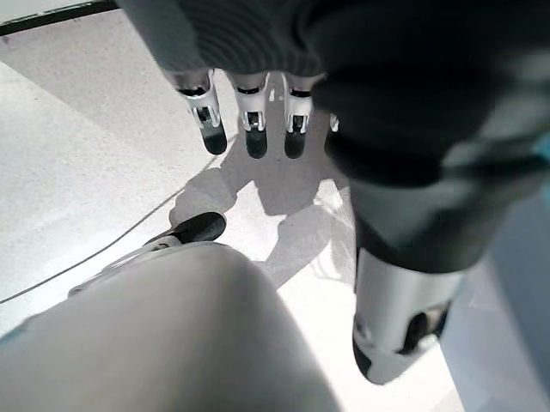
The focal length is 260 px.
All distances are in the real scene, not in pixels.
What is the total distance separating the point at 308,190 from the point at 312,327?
1.312ft

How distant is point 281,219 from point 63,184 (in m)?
0.502

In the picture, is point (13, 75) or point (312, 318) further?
point (312, 318)

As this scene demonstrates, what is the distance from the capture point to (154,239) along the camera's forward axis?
0.616 metres

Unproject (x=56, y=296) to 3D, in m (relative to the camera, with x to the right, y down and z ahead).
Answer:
(-0.453, 0.149, 0.552)

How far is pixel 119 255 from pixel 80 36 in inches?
19.10

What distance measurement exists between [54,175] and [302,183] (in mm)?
574

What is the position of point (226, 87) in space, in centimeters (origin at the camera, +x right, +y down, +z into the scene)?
(-11.4, -35.0, 66.5)

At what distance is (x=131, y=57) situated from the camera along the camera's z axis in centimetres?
60.4

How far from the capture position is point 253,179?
2.276 feet

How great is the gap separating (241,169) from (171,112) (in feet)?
0.687

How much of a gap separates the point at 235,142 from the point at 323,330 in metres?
0.591

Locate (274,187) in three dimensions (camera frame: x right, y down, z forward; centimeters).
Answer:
(0.9, -10.6, 71.1)

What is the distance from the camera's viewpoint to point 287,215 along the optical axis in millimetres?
727

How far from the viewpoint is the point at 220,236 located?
0.670 m

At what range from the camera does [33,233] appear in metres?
0.538

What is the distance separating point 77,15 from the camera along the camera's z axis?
1.853 ft

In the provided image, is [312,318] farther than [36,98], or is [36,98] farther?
[312,318]

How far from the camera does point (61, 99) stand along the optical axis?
1.835 ft

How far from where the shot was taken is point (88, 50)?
57.6 centimetres
